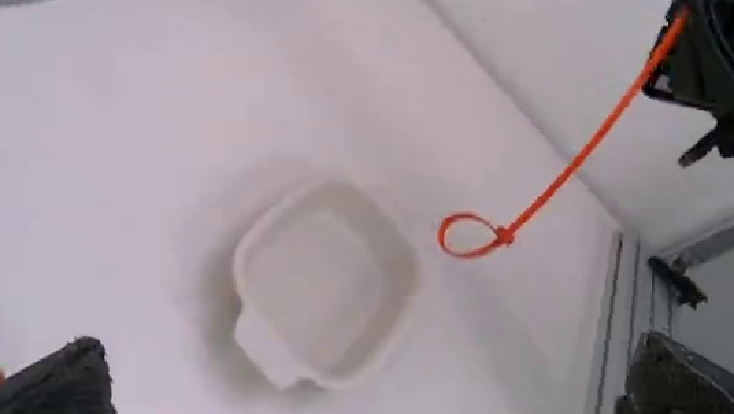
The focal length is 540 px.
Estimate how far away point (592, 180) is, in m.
0.99
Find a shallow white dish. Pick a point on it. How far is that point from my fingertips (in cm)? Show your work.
Where the fingertips would meet: at (370, 363), depth: about 9.5 cm
Shallow white dish: at (326, 273), depth: about 48.1 cm
Ahead = object depth - fingertip depth = 48.1 - 9.5 = 38.6 cm
Right of the fingertips: about -3.8 cm
Down from the fingertips: about 5.9 cm
Total distance = sqrt(ahead^2 + right^2 + down^2) = sqrt(38.6^2 + (-3.8)^2 + 5.9^2) = 39.2 cm
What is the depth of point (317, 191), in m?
0.49
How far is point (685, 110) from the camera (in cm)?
87.5
